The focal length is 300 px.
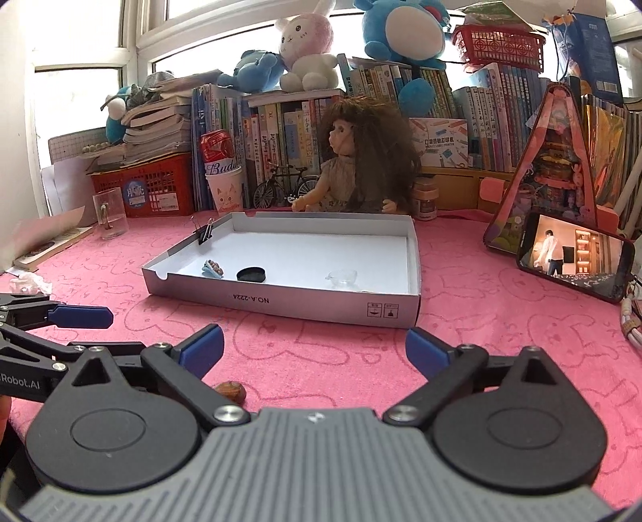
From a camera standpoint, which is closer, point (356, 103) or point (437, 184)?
point (356, 103)

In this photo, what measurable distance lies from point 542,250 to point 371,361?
0.272 m

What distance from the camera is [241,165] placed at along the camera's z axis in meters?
0.640

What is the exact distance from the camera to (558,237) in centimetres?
28.3

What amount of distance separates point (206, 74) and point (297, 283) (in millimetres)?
567

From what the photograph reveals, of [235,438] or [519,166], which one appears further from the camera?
[519,166]

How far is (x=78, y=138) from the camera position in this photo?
0.625 metres

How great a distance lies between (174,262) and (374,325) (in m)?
0.262

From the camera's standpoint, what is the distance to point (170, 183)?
2.104 ft

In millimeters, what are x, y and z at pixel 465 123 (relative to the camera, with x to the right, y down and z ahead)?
(282, -251, 482)

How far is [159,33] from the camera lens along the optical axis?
0.683 metres

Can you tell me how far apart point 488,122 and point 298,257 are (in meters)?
0.449

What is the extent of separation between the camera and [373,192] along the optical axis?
1.544 ft

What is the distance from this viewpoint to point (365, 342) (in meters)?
0.238

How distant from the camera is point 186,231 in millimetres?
536

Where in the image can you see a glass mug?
(110,213)

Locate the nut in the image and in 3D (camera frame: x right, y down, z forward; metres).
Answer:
[230, 389], at (-0.057, 0.088, 0.178)

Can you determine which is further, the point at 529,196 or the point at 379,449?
the point at 529,196

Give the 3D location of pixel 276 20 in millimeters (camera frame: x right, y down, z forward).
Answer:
(-111, -641, 627)
